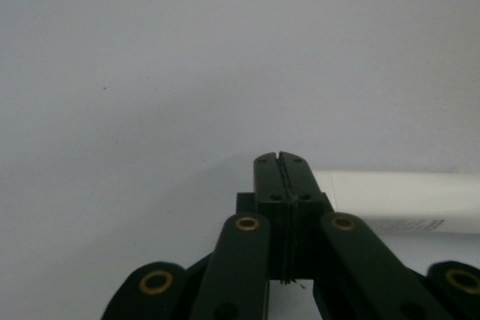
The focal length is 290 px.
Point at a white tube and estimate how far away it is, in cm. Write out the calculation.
Position in the image: (404, 202)
Endpoints: (421, 231), (422, 174)
Size in pixels = sqrt((422 - 421)^2 + (231 - 174)^2) = 57 px
Physical size ≈ 2.4 cm
Depth = focal length * physical size / size in pixels = 290 * 2.4 / 57 = 12.2 cm
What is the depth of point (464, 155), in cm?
14.6
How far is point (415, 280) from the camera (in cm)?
5.4
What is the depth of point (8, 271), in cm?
10.2
